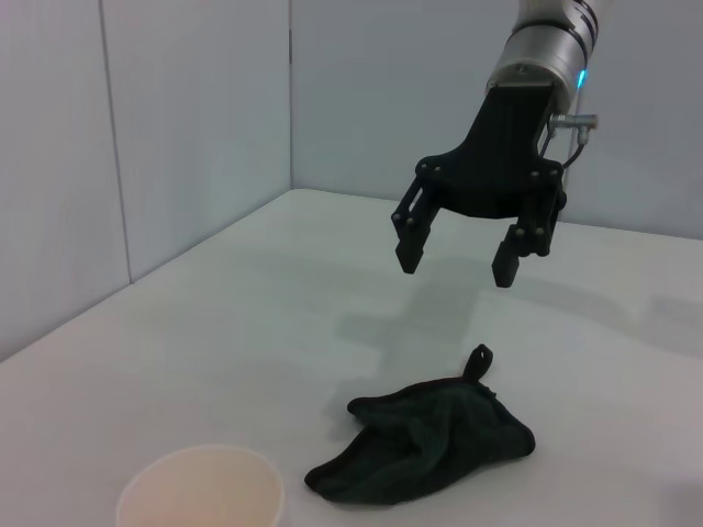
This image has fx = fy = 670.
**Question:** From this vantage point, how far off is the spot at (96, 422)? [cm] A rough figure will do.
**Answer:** 48

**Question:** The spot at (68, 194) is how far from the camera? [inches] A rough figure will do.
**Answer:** 23

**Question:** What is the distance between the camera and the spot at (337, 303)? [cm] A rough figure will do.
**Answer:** 66

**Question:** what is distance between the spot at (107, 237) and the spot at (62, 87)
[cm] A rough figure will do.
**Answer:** 15

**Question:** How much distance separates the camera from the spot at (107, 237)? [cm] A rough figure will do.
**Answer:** 65

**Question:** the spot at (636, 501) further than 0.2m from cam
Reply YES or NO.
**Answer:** YES

